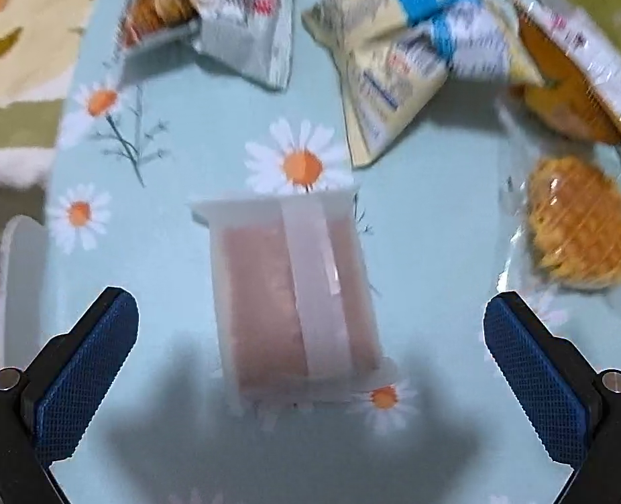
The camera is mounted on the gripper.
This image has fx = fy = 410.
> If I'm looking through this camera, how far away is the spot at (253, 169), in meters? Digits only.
0.209
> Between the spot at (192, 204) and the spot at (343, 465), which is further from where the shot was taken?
spot at (192, 204)
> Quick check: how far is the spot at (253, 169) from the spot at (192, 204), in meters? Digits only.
0.036
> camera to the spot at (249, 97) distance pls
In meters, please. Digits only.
0.221
